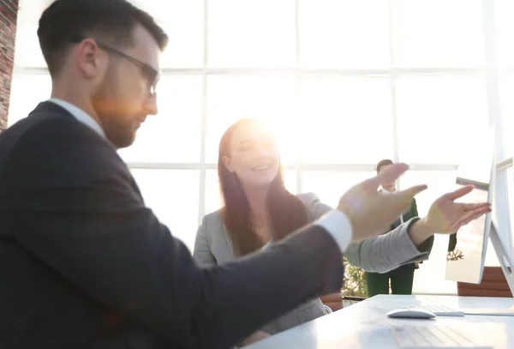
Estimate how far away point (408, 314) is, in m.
1.06
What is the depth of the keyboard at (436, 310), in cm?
117.4
